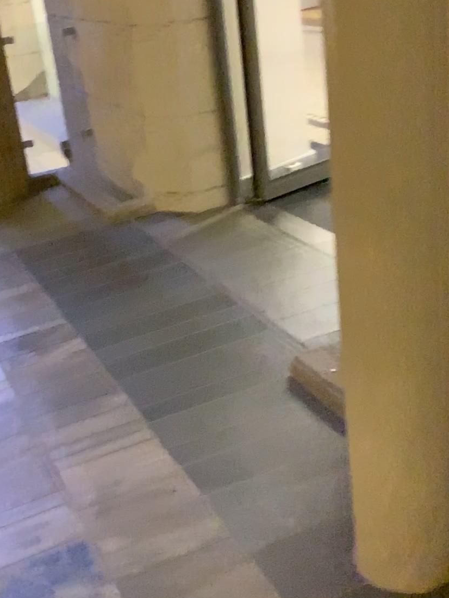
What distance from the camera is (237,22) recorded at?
409 centimetres

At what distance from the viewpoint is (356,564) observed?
76.6 inches

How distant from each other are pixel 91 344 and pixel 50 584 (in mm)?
1204

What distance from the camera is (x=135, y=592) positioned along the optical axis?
199cm

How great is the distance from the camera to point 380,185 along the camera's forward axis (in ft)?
5.11

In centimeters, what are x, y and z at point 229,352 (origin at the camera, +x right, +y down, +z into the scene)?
(2, 18, 298)

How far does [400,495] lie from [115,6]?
309 centimetres

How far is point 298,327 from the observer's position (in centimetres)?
308

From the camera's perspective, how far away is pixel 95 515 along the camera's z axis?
225cm

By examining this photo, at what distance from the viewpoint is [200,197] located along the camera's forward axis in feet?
14.3

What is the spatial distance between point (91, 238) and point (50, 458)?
186 centimetres

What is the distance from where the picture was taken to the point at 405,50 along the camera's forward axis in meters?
1.44

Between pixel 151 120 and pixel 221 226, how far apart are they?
679 millimetres

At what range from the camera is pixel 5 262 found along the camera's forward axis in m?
4.01

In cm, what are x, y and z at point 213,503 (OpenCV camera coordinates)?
(-3, 52, 225)

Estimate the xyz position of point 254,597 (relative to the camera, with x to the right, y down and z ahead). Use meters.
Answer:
(0.06, 0.65, 1.94)
